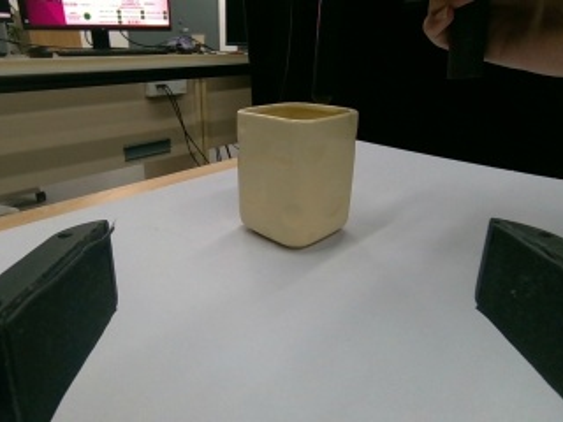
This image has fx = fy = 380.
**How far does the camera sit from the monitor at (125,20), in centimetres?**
about 162.9 cm

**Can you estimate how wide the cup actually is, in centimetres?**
about 9.8 cm

